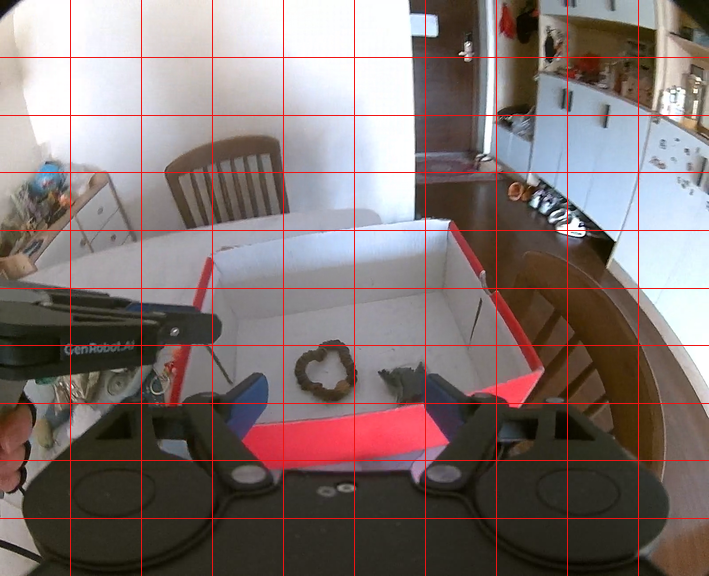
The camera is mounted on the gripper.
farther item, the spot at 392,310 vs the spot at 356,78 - The spot at 356,78
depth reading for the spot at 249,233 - 58cm
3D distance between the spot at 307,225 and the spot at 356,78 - 80cm
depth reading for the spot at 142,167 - 109cm
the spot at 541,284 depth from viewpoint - 45cm
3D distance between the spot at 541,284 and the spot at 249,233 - 51cm
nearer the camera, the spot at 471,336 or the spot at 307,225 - The spot at 471,336
